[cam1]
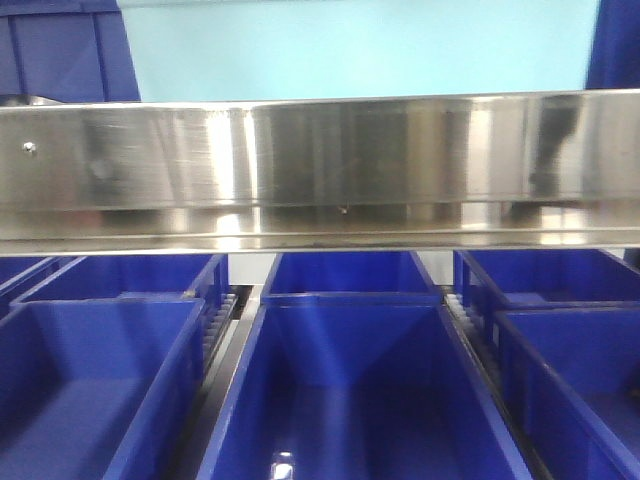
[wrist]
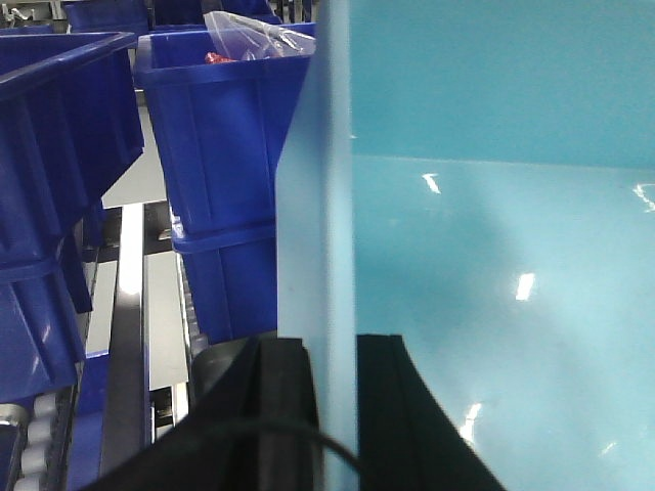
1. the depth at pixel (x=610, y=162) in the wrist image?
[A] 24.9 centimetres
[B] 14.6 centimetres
A
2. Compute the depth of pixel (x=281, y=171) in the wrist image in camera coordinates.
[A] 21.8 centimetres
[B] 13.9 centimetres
A
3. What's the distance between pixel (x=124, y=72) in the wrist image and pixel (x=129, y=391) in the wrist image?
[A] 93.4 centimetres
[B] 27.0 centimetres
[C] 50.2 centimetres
C
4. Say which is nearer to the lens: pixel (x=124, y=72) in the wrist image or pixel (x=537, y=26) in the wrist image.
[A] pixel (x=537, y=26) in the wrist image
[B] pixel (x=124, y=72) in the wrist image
A
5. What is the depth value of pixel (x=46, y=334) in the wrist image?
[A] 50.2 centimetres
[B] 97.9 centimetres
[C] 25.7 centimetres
A
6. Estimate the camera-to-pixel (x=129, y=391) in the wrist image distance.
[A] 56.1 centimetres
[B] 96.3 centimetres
A
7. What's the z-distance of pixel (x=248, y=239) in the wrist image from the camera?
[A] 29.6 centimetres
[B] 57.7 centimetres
B
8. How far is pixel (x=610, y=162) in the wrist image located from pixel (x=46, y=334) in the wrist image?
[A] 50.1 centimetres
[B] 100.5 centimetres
A
